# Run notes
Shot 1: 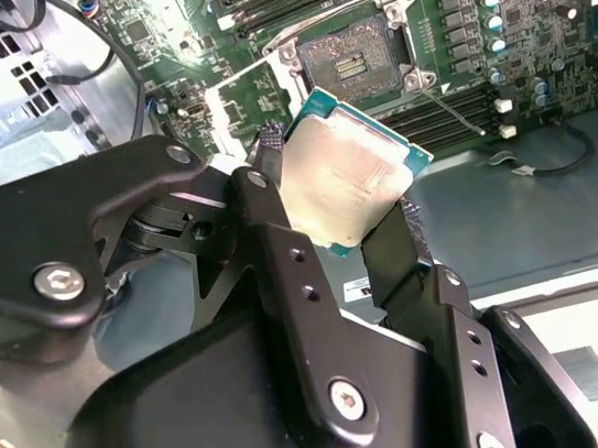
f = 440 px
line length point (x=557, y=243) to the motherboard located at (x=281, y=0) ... 8.3 in.
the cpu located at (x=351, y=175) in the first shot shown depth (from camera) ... 5.6 in.
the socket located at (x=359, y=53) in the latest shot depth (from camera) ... 11.1 in.
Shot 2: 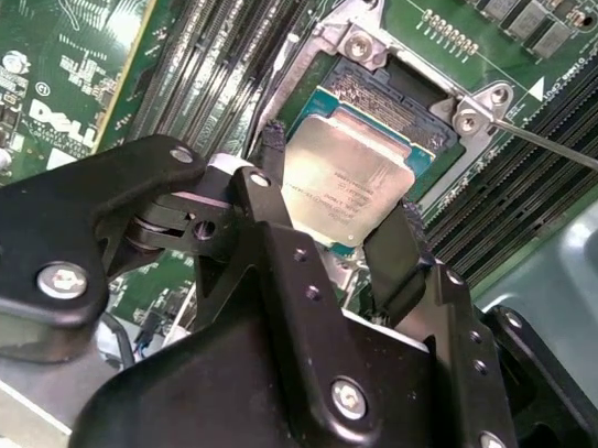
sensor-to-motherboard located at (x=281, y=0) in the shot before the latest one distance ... 10.4 in.
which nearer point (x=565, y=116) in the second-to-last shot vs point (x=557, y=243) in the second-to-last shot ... Point (x=557, y=243) in the second-to-last shot.
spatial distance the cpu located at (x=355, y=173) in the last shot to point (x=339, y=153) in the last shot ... 0.3 in.
